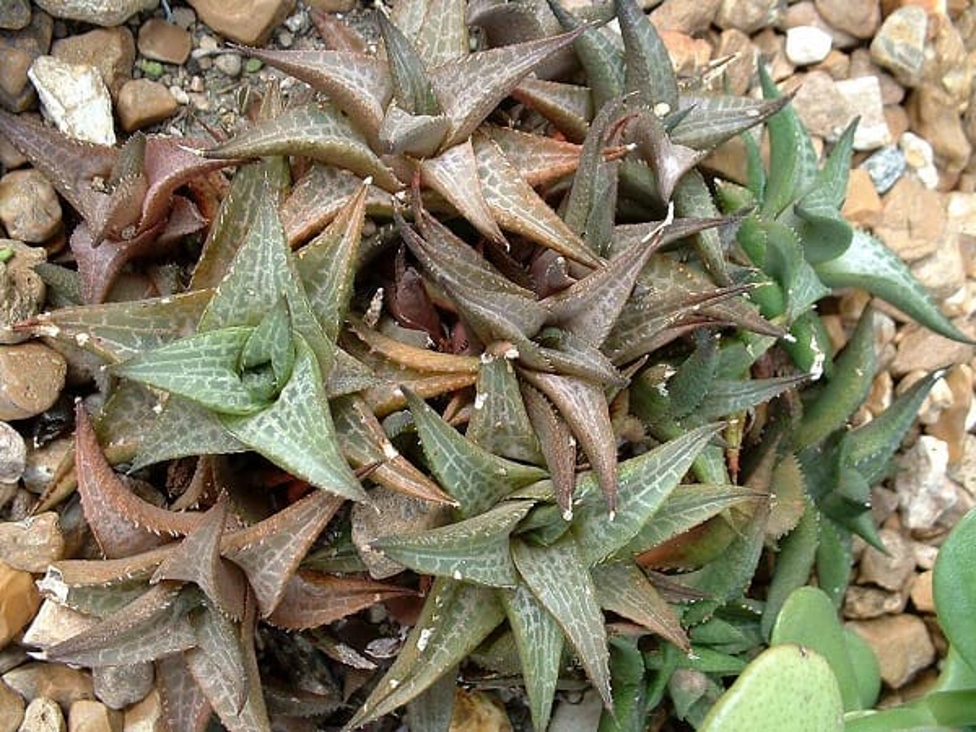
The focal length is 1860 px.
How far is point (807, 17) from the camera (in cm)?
46.5
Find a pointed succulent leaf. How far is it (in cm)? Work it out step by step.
Location: (309, 142)
Endpoints: (207, 150), (397, 181)
Size in the image = √((397 − 207)² + (181 − 150)²) = 193 px
Real size ≈ 3.5 cm
Depth = focal length × real size ÷ size in the image = 1860 × 3.5 ÷ 193 = 33.7 cm
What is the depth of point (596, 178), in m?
0.344
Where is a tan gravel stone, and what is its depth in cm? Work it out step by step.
Location: (897, 646)
Endpoints: (853, 620), (924, 667)
Size in the image = √((924 − 853)² + (667 − 620)²) = 85 px
Real size ≈ 2.0 cm
Depth = focal length × real size ÷ size in the image = 1860 × 2.0 ÷ 85 = 43.8 cm
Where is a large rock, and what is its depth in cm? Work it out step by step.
Location: (74, 100)
Endpoints: (38, 59), (114, 143)
Size in the image = √((114 − 38)² + (143 − 59)²) = 113 px
Real size ≈ 2.3 cm
Depth = focal length × real size ÷ size in the image = 1860 × 2.3 ÷ 113 = 37.9 cm
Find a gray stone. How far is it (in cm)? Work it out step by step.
Location: (924, 483)
Endpoints: (919, 531), (928, 435)
Size in the image = √((928 − 919)² + (531 − 435)²) = 96 px
Real size ≈ 2.3 cm
Depth = focal length × real size ÷ size in the image = 1860 × 2.3 ÷ 96 = 44.6 cm
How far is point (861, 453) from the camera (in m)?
0.411
